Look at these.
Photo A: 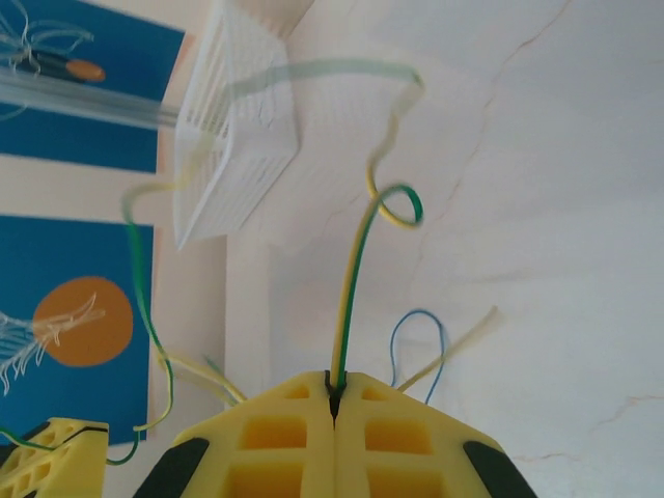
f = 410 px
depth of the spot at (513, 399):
25 centimetres
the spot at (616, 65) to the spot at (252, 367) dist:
59 centimetres
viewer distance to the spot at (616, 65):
21 centimetres
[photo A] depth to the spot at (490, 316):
26 centimetres
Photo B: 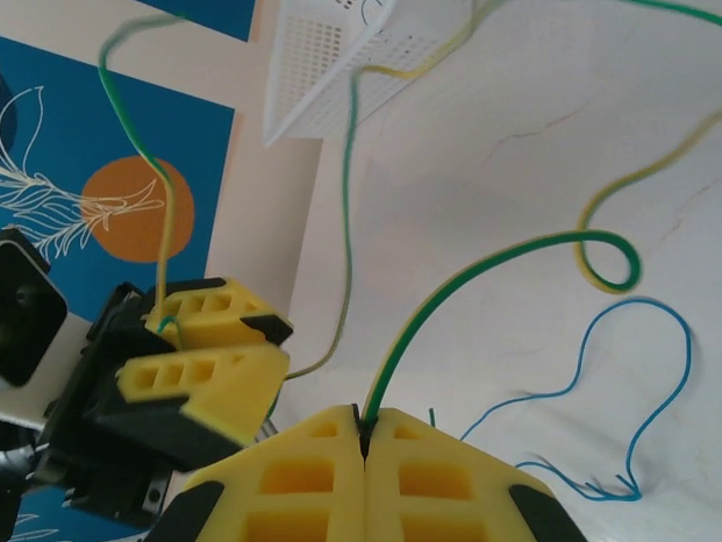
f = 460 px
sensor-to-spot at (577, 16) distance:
31 centimetres
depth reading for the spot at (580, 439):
27 centimetres
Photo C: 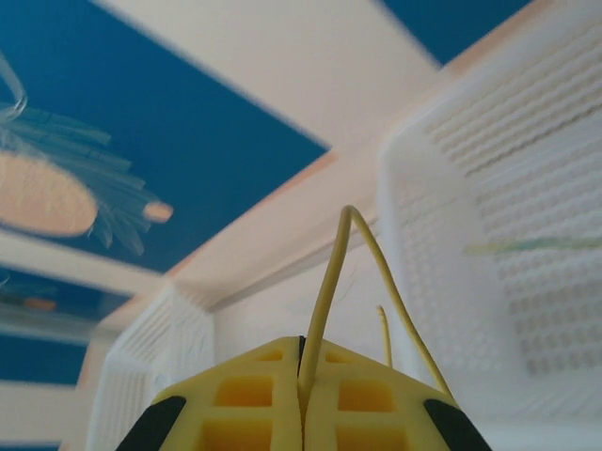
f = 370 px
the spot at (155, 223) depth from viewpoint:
50 centimetres
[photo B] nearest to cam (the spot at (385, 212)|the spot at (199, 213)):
The spot at (385, 212)
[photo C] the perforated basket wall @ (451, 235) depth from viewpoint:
34 centimetres
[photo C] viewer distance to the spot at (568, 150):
32 centimetres
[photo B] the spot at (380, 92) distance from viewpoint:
50 centimetres
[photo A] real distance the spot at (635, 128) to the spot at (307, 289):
36 centimetres
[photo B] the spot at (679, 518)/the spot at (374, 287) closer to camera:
The spot at (679, 518)
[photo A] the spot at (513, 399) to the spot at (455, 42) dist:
25 centimetres
